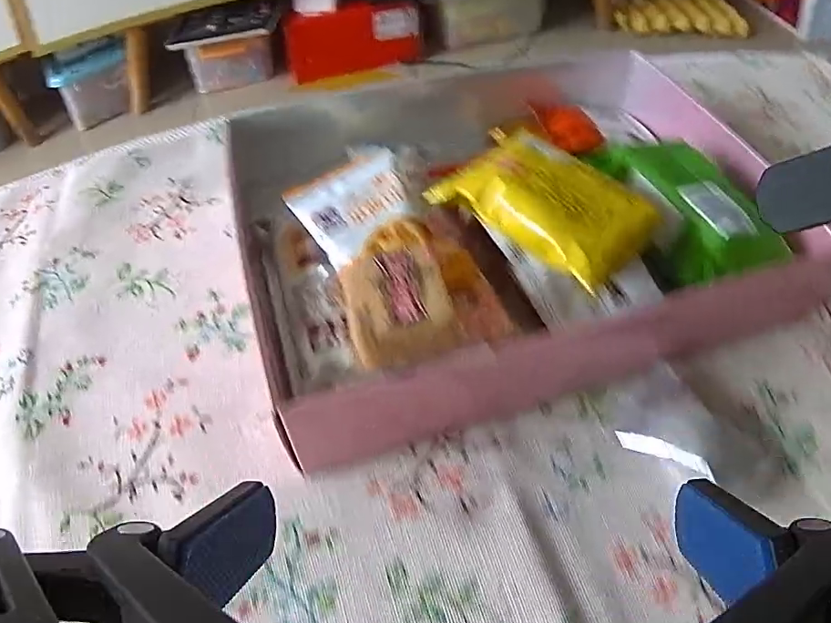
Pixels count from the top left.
Prompt: If crop_x is updated from the green packet seen at 710,235's center x to the yellow packet seen at 569,214's center x, does the crop move toward the right or left?
Response: Left

Prompt: Loading items starting from the right side of the image, is the green packet seen at 710,235 loaded before or after the yellow packet seen at 569,214?
Response: Before

